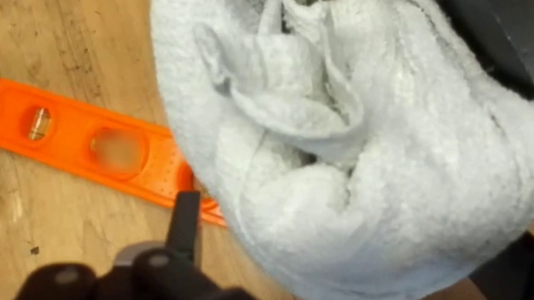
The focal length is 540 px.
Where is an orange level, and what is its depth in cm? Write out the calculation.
Position in the image: (85, 139)
Edges: (71, 172), (95, 106)
Apparent span = √((95 - 71)² + (172 - 106)²) = 70 px
Real span ≈ 3.9 cm
Depth = focal length × real span / apparent span = 540 × 3.9 / 70 = 30.1 cm
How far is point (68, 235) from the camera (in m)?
0.317
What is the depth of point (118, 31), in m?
0.327
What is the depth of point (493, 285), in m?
0.140
